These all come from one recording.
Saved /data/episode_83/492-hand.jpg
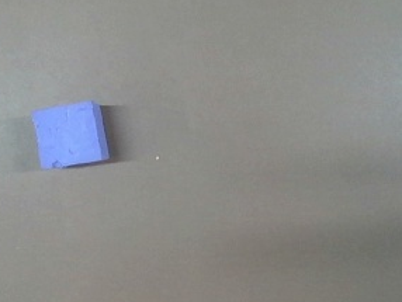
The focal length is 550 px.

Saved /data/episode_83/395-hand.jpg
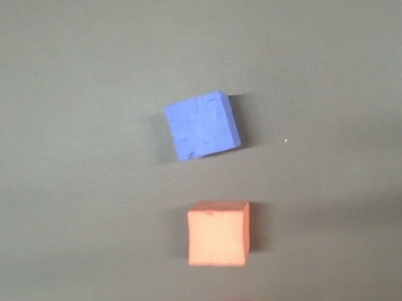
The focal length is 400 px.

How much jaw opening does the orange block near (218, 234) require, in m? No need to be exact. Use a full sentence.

The breadth of the orange block near (218, 234) is about 0.07 m.

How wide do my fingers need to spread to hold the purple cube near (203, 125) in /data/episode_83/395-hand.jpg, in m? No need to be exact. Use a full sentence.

In reality, the purple cube near (203, 125) in /data/episode_83/395-hand.jpg is 0.07 m wide.

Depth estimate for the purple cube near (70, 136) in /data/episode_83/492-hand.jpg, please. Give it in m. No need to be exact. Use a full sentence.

From where the picture was taken, the purple cube near (70, 136) in /data/episode_83/492-hand.jpg is about 0.53 m away.

